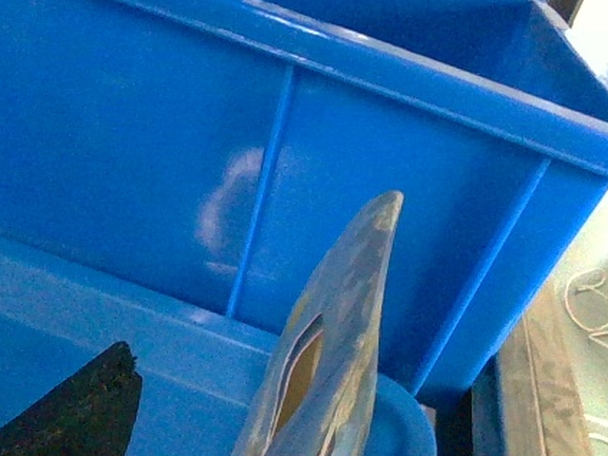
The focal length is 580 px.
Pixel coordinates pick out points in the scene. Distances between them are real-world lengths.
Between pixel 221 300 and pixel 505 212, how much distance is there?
0.14 meters

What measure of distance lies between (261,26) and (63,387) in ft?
0.51

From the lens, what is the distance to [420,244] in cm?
24.1

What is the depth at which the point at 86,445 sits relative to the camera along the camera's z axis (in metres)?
0.08

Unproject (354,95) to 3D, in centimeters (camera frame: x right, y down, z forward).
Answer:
(1.9, -4.9, 21.3)

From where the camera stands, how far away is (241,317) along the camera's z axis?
11.15 inches

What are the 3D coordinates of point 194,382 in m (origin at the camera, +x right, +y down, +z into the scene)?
(-0.053, 0.075, 0.279)

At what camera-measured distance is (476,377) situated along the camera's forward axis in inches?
11.02

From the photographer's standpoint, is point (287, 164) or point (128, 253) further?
point (128, 253)

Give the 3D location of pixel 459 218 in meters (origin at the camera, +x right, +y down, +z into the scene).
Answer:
(0.064, -0.004, 0.231)

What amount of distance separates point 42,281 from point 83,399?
0.22 metres

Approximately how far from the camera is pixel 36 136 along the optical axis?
0.26 m

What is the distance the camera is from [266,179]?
23.9 centimetres

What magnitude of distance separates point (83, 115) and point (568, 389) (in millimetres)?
261

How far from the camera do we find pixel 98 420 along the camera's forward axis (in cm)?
8.4

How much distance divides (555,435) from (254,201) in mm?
170

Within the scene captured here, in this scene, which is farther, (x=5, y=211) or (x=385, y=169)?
(x=5, y=211)

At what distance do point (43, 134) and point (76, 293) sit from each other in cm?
7.8

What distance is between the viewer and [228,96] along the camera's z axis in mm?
225

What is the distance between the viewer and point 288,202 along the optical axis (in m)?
0.24

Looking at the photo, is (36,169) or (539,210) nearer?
(539,210)
